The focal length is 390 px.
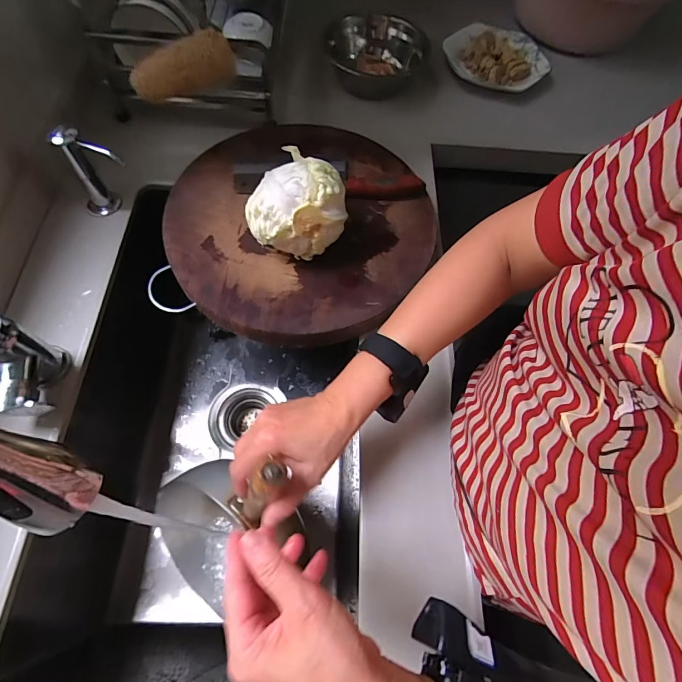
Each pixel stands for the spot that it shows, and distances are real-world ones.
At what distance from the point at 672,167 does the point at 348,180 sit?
1.364 ft

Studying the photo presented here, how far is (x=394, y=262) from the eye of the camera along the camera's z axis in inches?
20.51

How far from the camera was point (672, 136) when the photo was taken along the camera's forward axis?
220mm

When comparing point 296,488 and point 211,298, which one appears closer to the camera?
point 296,488

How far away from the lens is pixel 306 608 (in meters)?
0.218

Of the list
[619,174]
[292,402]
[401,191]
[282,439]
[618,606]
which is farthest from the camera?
[401,191]

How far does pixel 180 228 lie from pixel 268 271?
136 millimetres

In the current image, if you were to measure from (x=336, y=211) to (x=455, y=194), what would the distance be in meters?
0.465

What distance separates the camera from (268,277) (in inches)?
19.77

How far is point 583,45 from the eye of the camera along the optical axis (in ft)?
2.740

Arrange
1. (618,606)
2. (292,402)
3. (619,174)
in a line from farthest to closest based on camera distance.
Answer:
1. (292,402)
2. (619,174)
3. (618,606)

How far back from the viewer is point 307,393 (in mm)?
722

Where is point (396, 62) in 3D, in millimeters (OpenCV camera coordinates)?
(108, -543, 760)

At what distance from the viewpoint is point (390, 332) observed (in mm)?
363

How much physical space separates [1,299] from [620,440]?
766 millimetres

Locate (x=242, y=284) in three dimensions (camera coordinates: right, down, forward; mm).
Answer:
(-127, -72, 499)

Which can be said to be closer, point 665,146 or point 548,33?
point 665,146

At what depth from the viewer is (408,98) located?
2.321 feet

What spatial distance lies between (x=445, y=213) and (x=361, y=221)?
40.3cm

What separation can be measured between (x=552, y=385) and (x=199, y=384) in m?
0.607

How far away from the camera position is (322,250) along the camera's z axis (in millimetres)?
486

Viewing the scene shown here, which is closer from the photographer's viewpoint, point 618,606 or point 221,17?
point 618,606

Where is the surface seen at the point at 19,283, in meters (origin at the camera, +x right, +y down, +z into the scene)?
(-0.497, -0.089, 0.602)
